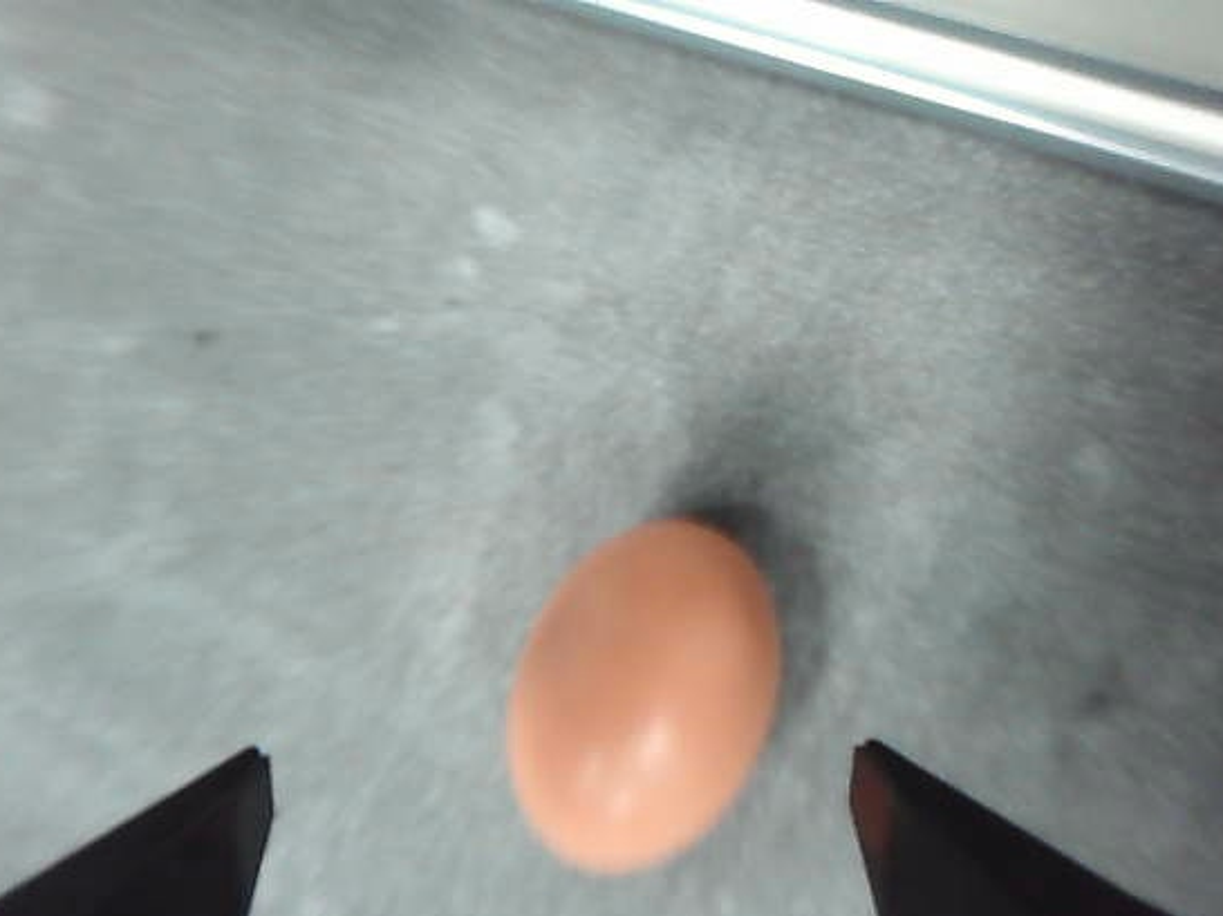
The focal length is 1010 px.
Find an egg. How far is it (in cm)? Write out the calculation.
Pixel: (648, 697)
Edge pixels: (562, 858), (725, 533)
Span in the image = sqrt((725 - 562)^2 + (858 - 533)^2) = 364 px
Actual span: about 6.0 cm
Depth = focal length * actual span / span in the image = 1010 * 6.0 / 364 = 16.6 cm
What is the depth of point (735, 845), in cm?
18.6
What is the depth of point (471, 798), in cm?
19.8
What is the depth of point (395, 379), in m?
0.214
